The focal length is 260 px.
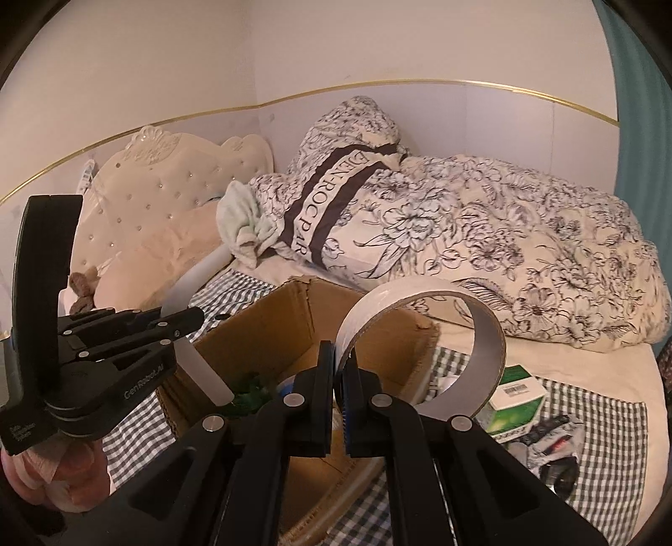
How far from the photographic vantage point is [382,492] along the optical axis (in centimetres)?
23.8

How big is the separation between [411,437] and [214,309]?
1.928 feet

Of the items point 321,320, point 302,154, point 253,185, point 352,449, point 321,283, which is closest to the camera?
point 352,449

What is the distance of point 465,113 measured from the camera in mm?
826

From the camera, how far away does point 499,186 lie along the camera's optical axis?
20.84 inches

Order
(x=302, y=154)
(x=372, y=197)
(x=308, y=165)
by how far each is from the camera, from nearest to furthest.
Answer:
(x=372, y=197) → (x=308, y=165) → (x=302, y=154)

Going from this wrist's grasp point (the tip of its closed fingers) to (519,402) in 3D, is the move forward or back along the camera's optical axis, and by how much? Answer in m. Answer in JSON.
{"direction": "forward", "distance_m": 0.096}

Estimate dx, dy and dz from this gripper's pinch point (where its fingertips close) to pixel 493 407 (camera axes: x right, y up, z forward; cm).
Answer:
(17.9, -10.6, 10.1)

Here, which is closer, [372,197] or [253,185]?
[372,197]

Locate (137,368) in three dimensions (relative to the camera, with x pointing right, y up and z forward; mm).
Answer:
(-97, -42, 94)

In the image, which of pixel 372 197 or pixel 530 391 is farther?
pixel 372 197

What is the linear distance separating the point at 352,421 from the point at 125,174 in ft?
4.73

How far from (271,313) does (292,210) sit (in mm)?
304

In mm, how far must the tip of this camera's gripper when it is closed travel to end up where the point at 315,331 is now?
317

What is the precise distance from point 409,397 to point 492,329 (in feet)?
0.42

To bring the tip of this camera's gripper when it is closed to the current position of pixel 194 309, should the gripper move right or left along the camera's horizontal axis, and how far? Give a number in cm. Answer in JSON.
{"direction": "left", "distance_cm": 11.4}

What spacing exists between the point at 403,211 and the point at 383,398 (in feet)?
1.53

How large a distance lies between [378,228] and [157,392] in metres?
0.46

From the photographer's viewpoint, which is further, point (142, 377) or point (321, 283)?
point (321, 283)

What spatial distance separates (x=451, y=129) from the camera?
903 mm

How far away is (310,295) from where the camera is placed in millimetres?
398

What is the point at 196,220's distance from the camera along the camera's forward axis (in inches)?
29.07

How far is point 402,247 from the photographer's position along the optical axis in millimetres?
479

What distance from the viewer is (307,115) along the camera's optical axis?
1.30 m

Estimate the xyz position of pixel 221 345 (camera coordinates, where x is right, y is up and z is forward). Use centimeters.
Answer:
(-14.8, -8.1, 30.8)

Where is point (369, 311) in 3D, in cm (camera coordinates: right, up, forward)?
(1.5, -1.2, 11.2)

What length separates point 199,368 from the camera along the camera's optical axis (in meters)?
0.18
